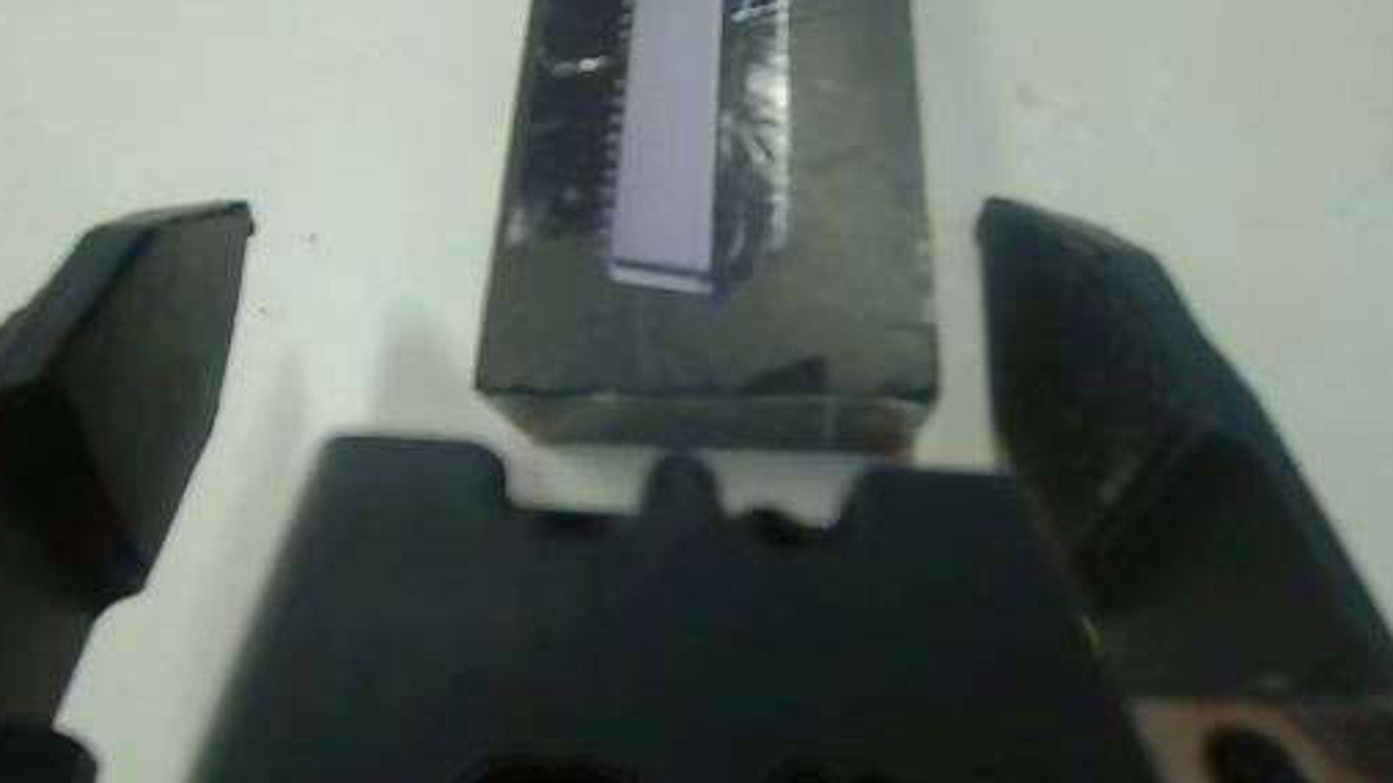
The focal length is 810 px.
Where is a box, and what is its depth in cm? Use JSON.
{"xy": [710, 278], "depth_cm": 9.6}
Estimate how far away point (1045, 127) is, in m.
0.122
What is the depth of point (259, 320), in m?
0.139
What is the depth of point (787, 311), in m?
0.093
